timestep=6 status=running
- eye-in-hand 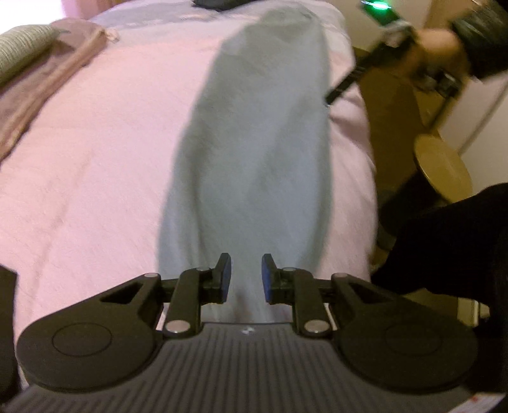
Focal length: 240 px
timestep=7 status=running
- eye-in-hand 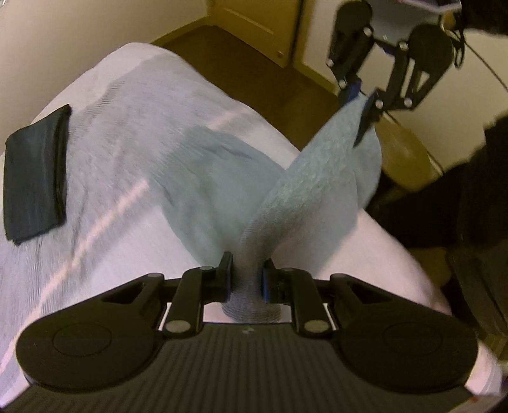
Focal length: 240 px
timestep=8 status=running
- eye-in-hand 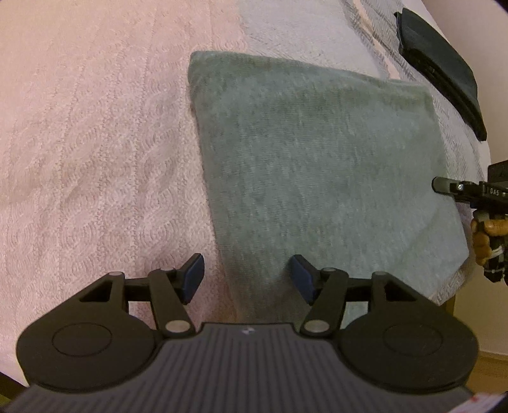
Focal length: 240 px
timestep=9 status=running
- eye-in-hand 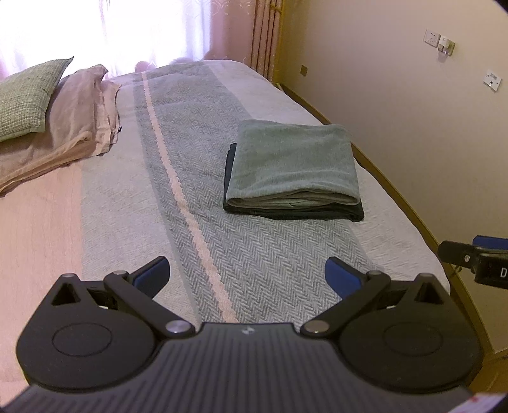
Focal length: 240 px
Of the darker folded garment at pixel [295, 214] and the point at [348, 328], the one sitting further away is the darker folded garment at pixel [295, 214].
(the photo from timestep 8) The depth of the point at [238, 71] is 18 centimetres.
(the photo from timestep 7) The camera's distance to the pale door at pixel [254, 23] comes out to 114 centimetres.
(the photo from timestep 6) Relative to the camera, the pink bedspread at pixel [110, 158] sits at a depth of 35 centimetres.
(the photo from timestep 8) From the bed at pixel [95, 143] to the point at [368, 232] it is 24 centimetres.
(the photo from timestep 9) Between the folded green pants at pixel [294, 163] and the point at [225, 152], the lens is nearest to the folded green pants at pixel [294, 163].
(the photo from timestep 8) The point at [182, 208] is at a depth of 17 centimetres.
